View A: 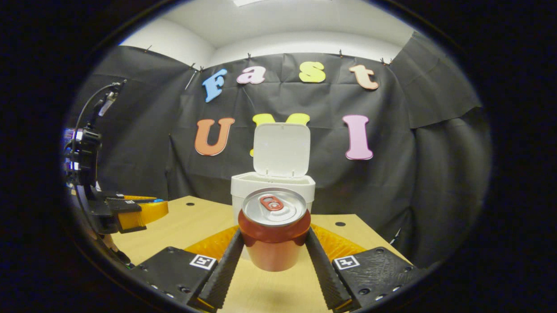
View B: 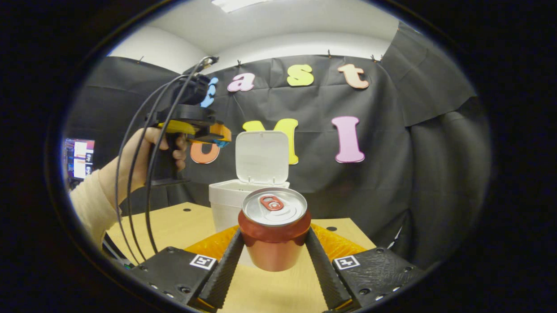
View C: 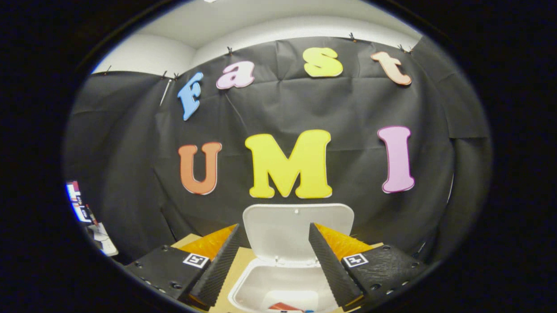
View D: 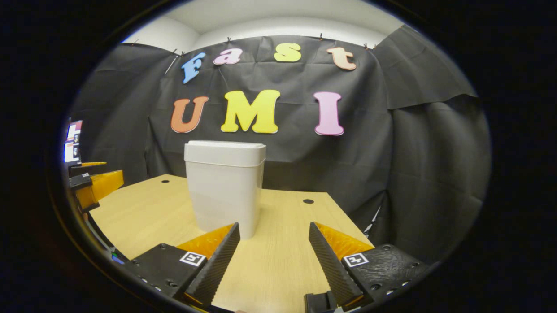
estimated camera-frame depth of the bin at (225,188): 31.7 cm.
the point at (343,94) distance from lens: 72.4 cm.
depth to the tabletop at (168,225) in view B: 46.7 cm.
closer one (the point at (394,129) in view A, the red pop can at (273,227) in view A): The red pop can at (273,227) in view A.
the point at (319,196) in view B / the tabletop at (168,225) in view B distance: 84.8 cm.
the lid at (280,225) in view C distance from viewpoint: 22.0 cm.
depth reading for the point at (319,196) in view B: 75.5 cm.
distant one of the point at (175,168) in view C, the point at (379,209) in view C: The point at (175,168) in view C.
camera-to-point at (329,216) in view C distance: 19.7 cm.
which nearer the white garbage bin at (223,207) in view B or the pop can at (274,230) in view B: The pop can.
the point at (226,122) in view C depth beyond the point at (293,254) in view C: 41.8 cm.
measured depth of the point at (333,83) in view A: 82.0 cm.
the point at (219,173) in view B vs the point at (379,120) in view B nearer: The point at (379,120) in view B.
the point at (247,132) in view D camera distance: 82.8 cm.
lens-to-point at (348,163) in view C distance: 51.5 cm.
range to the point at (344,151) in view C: 51.9 cm.
